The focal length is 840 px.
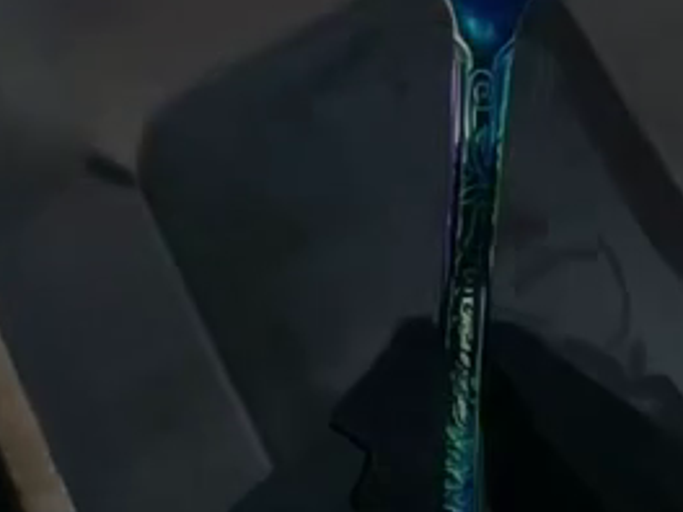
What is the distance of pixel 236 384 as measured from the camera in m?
0.21

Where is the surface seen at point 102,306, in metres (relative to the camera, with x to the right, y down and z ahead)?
(-0.061, 0.013, 0.221)

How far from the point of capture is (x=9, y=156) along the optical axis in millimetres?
230

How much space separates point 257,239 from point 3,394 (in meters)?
0.08

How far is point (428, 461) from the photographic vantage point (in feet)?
0.23

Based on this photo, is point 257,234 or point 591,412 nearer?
point 591,412

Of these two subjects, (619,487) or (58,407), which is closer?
(619,487)

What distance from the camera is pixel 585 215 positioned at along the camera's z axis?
0.21m

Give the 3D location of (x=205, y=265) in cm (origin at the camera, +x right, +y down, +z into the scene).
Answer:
(-3.5, 0.2, 21.9)

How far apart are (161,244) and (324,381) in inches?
2.18

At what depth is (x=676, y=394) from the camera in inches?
7.74

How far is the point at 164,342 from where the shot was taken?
21.7 cm

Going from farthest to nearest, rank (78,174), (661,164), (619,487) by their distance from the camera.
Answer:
1. (78,174)
2. (661,164)
3. (619,487)

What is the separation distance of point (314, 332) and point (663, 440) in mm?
145

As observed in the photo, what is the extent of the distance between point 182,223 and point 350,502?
0.548ft

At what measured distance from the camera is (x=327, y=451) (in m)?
0.07

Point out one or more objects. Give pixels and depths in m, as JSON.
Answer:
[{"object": "iridescent purple-blue spoon", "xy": [474, 58], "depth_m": 0.096}]

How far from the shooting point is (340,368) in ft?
0.69
